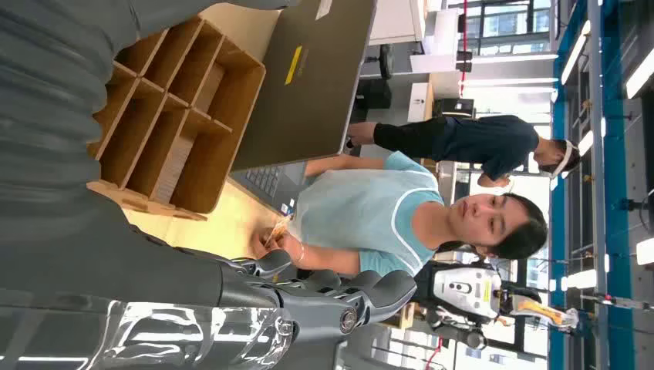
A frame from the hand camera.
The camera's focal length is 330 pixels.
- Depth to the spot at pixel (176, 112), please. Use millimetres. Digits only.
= 342
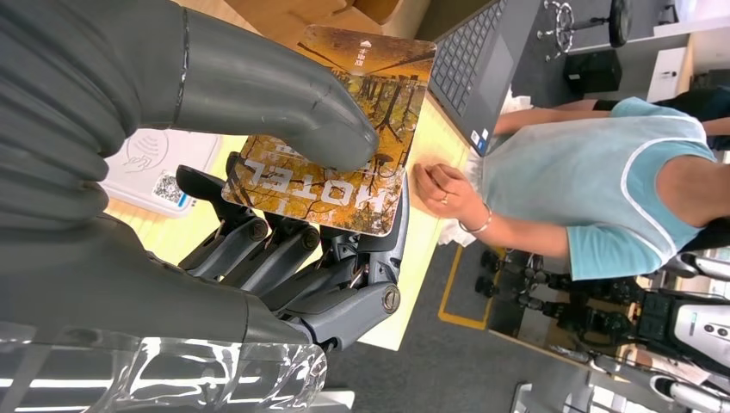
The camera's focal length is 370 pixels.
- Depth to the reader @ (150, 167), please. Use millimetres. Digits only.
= 276
